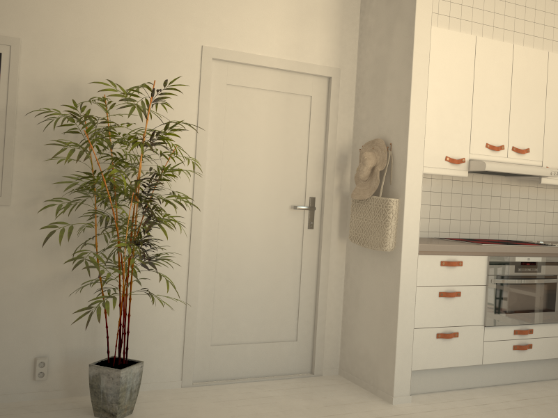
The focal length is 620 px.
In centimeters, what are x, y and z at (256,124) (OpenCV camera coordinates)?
(-14, -53, 386)

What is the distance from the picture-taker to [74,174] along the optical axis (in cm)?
338

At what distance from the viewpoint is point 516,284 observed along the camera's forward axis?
4039mm

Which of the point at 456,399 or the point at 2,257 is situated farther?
the point at 456,399

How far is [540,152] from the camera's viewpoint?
14.5ft

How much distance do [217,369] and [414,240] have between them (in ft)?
4.70

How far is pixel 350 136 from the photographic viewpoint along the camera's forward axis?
4116mm

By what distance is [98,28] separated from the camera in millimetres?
3392

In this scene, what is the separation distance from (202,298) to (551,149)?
2.72m

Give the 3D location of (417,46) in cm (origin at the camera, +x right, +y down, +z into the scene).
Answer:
(81, -95, 357)

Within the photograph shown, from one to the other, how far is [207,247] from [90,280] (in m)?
0.79

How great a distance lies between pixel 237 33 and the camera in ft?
12.3

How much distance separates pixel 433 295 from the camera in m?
3.77

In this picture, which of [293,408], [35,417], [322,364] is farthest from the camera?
[322,364]

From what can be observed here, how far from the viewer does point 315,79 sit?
4017 millimetres

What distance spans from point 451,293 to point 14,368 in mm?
2518

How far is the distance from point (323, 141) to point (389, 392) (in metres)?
1.62

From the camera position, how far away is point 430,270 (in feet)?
12.3

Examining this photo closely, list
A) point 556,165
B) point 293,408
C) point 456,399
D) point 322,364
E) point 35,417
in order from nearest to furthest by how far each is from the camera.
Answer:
point 35,417, point 293,408, point 456,399, point 322,364, point 556,165

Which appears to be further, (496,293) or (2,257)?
(496,293)

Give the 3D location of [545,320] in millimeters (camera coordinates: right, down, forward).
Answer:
(1797, 750, 4166)

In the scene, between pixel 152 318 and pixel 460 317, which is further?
pixel 460 317

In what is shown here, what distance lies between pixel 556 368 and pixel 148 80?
3.37 meters
